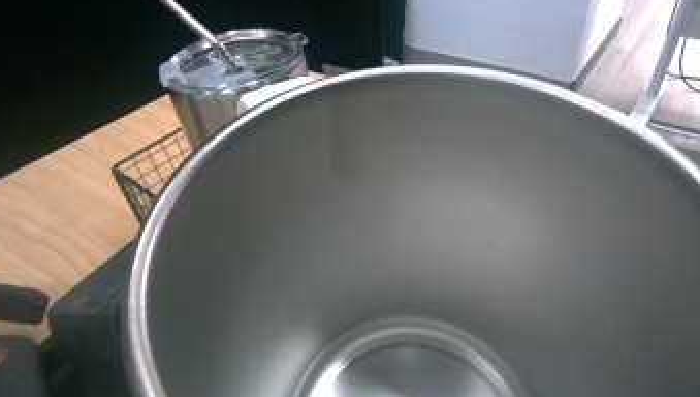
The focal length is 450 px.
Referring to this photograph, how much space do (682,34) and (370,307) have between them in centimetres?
187.8

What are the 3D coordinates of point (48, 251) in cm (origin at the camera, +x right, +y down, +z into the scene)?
(-26.7, 4.7, 41.5)

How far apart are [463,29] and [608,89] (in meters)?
0.631

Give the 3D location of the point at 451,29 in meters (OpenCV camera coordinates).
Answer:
(0.431, -0.713, 1.878)

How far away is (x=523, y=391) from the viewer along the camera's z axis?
0.104 m

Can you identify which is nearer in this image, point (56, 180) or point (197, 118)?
point (197, 118)

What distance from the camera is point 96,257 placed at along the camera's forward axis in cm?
40.2

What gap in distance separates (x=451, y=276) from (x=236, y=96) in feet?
0.611

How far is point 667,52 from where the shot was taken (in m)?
1.522

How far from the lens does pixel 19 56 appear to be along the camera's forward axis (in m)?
0.868

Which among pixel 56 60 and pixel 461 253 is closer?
pixel 461 253

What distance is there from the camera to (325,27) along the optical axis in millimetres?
1631

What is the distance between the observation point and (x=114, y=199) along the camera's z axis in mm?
463

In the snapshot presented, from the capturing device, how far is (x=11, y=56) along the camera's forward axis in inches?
33.80

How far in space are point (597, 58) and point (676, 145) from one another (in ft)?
2.060

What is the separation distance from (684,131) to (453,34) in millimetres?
955

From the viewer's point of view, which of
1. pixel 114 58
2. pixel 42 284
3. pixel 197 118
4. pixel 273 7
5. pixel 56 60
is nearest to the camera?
pixel 197 118

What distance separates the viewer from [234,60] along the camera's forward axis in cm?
28.2

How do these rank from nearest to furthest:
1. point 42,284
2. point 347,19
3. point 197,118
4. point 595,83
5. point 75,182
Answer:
point 197,118 → point 42,284 → point 75,182 → point 347,19 → point 595,83

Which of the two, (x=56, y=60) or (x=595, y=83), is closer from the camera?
(x=56, y=60)

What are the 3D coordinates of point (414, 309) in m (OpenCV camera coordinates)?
(0.018, 0.030, 0.121)

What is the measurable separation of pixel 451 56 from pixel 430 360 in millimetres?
1993

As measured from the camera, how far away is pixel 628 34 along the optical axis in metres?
2.117
